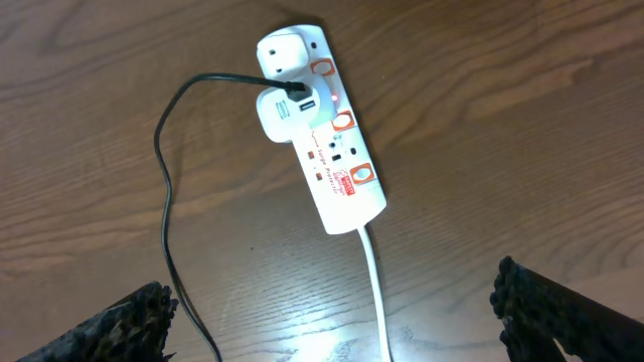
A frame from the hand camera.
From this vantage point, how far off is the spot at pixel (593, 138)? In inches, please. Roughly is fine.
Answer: 12
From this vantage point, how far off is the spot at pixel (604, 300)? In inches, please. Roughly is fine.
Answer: 12
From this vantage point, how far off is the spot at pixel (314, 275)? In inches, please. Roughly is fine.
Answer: 14
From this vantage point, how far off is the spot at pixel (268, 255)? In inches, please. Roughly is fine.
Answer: 14
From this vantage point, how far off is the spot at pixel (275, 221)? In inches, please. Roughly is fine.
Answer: 14
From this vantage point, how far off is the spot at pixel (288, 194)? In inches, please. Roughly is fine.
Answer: 14
